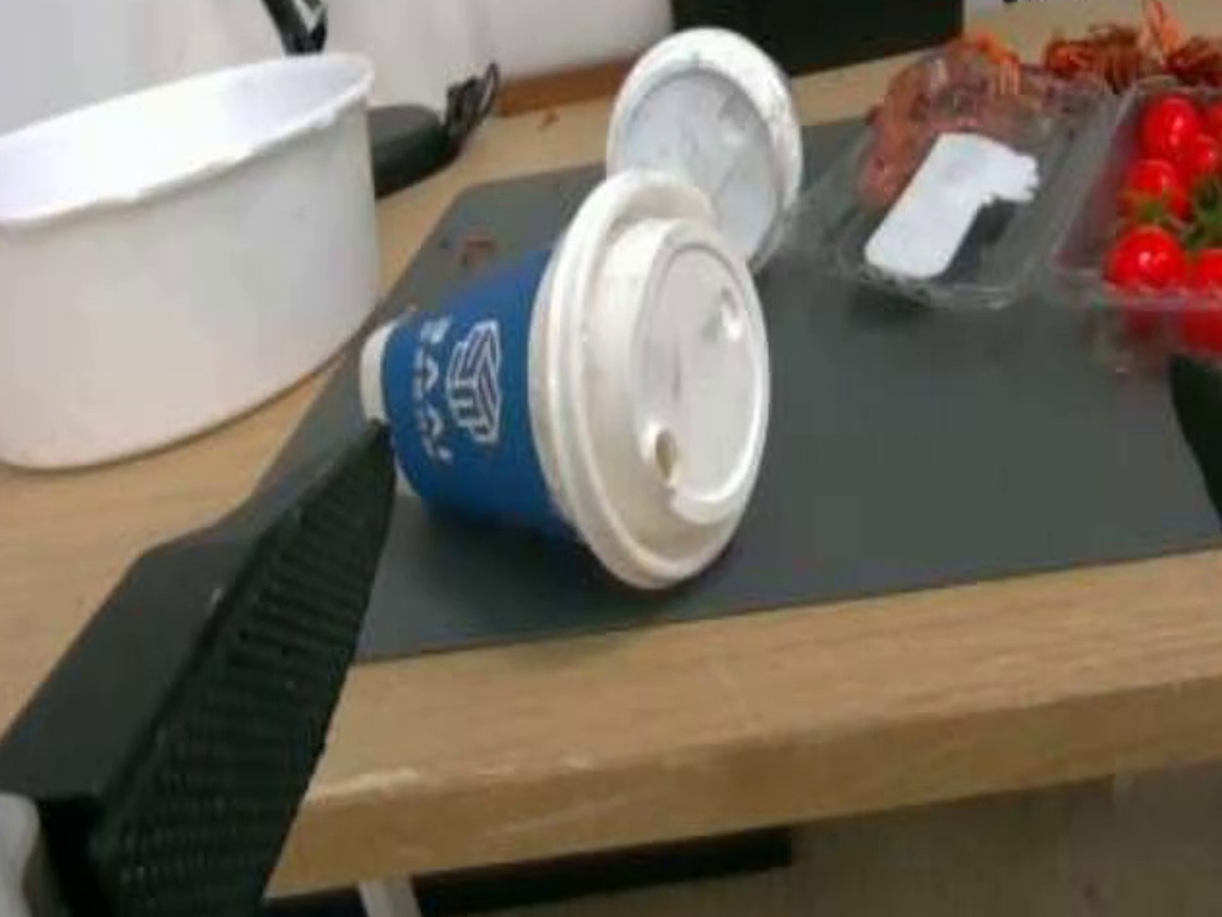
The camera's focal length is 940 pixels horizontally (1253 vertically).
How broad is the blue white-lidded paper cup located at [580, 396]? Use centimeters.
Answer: About 11.2 cm
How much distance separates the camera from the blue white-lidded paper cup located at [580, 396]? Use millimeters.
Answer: About 244 mm
